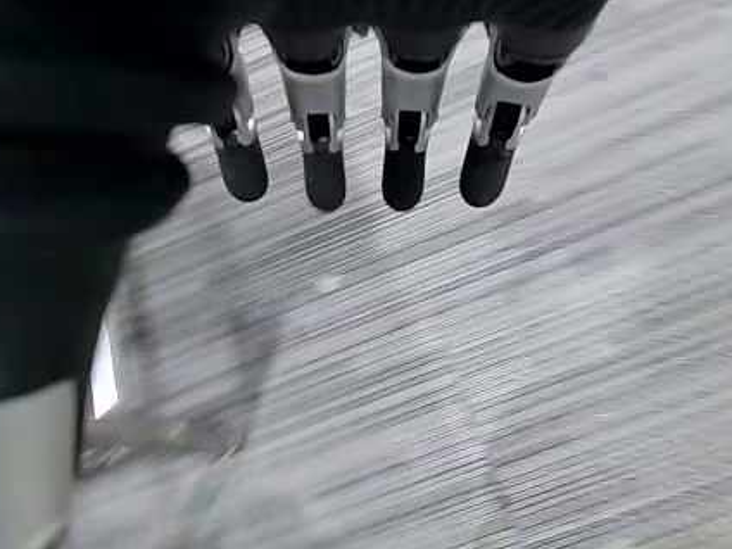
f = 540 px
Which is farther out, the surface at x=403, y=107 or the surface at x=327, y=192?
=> The surface at x=327, y=192
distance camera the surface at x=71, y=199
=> 0.093 m
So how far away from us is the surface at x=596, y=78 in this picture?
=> 0.731 m
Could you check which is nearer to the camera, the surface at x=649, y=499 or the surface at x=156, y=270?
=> The surface at x=649, y=499
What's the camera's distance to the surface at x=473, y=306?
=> 0.662 m
